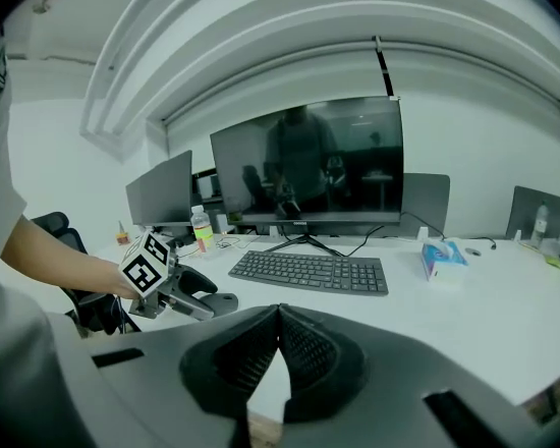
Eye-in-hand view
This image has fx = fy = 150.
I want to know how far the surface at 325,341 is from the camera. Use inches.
Approx. 2.4 inches
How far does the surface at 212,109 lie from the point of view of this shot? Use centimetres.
Approx. 91.6 centimetres
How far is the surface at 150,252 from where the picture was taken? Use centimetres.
Approx. 20.5 centimetres
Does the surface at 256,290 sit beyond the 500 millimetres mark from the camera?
No
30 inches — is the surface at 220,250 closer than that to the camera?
Yes
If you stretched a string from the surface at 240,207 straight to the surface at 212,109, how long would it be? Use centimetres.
Approx. 90.7 centimetres
